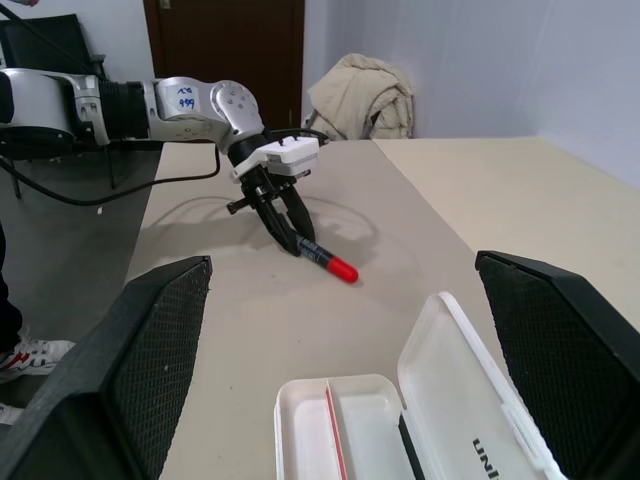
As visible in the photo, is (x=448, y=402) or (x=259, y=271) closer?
(x=448, y=402)

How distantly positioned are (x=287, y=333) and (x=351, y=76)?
45.15 inches

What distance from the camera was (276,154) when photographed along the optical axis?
1.186 ft

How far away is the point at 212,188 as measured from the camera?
0.528 m

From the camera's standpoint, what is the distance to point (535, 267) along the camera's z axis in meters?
0.081

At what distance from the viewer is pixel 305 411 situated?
0.850 feet

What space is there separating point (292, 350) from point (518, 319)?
24.0cm

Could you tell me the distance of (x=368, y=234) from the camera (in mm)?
457

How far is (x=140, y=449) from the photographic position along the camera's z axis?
6.2cm

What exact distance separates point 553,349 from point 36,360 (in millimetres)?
1223

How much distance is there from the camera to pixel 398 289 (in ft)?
1.225

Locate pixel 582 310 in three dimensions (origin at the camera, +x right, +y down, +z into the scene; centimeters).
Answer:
(4.6, 1.2, 6.6)

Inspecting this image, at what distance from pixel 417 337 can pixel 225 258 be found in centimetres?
21.8

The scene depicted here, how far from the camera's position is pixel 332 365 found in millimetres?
295

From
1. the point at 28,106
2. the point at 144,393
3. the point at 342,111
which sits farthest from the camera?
the point at 342,111

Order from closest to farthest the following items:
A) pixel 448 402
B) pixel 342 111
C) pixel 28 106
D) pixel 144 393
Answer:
pixel 144 393, pixel 448 402, pixel 28 106, pixel 342 111

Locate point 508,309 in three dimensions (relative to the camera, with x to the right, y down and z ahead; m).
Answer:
(0.043, 0.016, 0.087)

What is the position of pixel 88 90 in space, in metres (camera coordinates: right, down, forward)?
(-0.196, -0.129, 0.338)

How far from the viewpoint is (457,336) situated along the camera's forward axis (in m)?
0.214

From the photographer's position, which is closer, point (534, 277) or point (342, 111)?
point (534, 277)

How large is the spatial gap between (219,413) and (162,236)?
0.231m
